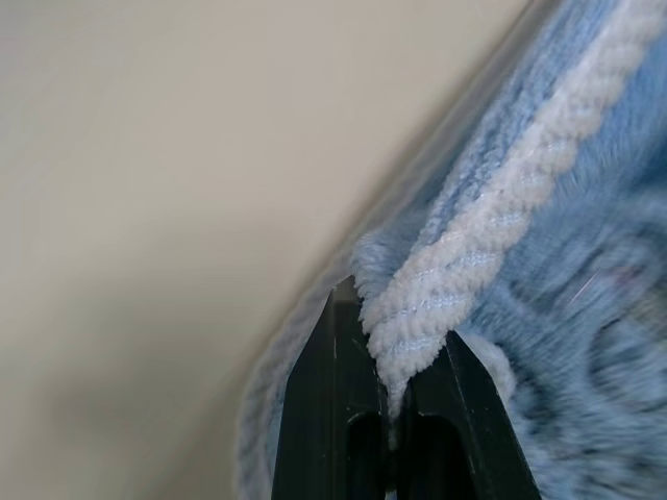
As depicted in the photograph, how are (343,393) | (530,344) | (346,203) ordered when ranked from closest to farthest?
(343,393), (530,344), (346,203)

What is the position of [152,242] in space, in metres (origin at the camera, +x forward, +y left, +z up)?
(0.123, 0.054, 0.003)

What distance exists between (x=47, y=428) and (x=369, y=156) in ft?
0.37

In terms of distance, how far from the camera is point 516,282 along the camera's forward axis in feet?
0.29

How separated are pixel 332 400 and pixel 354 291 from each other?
22 mm

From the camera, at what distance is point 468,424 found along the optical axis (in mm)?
58

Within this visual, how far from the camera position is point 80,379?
110 mm

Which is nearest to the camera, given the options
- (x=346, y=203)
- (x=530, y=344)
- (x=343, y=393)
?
(x=343, y=393)

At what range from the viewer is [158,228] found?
0.407 feet

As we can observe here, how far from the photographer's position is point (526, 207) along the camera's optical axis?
74mm

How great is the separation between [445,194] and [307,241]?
4.4 cm

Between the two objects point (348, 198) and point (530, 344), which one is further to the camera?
point (348, 198)

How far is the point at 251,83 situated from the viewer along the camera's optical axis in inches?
5.41

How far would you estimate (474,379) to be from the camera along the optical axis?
63 mm

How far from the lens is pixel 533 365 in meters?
0.08

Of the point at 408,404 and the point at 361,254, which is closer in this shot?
the point at 408,404

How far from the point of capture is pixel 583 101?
0.250ft

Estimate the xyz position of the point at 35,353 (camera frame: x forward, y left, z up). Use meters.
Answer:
(0.117, 0.086, -0.030)

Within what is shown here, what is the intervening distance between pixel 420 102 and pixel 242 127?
0.184ft

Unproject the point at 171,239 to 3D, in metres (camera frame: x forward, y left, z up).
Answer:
(0.121, 0.048, 0.004)

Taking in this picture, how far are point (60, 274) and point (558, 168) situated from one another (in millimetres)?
138

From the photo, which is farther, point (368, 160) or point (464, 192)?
point (368, 160)
